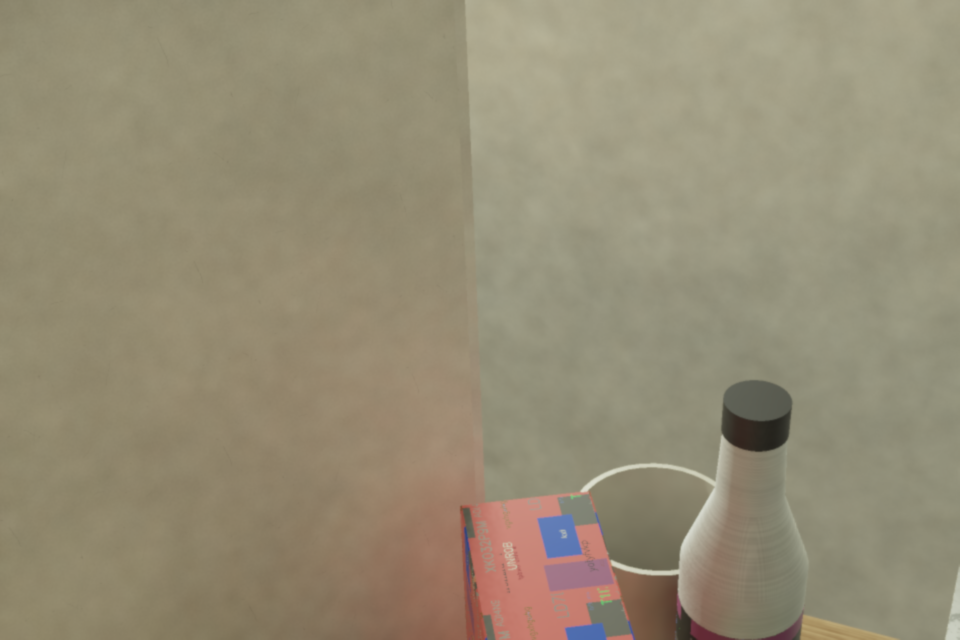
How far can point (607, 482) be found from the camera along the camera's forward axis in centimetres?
83.3

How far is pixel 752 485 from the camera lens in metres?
0.668

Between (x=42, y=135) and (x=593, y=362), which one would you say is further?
(x=593, y=362)

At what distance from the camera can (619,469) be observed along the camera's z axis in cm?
83.5

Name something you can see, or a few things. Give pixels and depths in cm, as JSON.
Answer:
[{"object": "bottle", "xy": [746, 531], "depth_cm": 67.9}]

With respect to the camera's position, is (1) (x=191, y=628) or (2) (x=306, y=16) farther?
(1) (x=191, y=628)

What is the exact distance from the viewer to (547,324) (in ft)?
3.979

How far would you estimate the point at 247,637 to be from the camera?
69.0 centimetres

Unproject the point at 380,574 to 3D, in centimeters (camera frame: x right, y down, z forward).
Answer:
(-4.7, 12.1, 71.8)

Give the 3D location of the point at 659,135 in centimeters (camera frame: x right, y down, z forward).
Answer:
(12.9, -13.2, 108.2)

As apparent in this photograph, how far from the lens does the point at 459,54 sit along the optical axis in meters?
0.606

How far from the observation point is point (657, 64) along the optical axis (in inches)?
41.44

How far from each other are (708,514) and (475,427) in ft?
0.379

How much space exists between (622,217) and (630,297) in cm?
7.0

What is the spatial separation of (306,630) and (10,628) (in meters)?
0.146

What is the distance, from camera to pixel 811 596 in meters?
1.254

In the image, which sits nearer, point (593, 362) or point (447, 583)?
point (447, 583)
